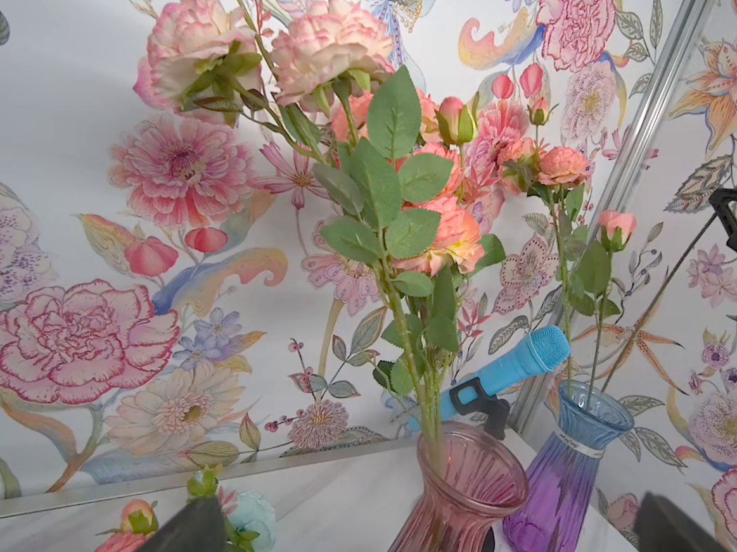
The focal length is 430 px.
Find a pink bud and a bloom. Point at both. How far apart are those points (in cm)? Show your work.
Pink bud: at (532, 78), depth ≈ 62.6 cm
Bloom: at (80, 342), depth ≈ 42.1 cm
Offset across the image ≈ 59.9 cm
Depth offset = 62.6 - 42.1 = 20.5 cm
Total distance = √(offset across the image² + depth offset²) = √(59.9² + 20.5²) = 63.3 cm
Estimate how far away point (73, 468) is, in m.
0.462
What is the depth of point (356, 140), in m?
0.274
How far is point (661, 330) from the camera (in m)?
0.750
